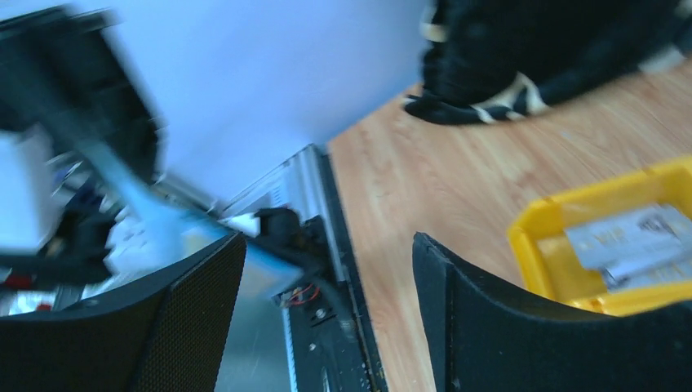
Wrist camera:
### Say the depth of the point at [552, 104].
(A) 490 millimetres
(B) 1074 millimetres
A

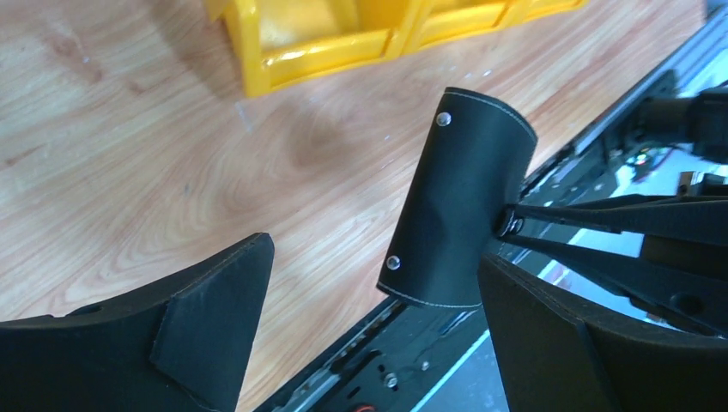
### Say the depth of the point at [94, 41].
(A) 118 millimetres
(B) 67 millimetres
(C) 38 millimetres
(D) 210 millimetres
D

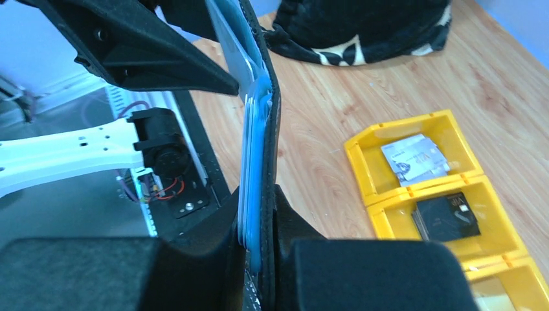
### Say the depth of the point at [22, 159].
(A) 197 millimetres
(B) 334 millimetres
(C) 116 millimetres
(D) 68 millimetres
B

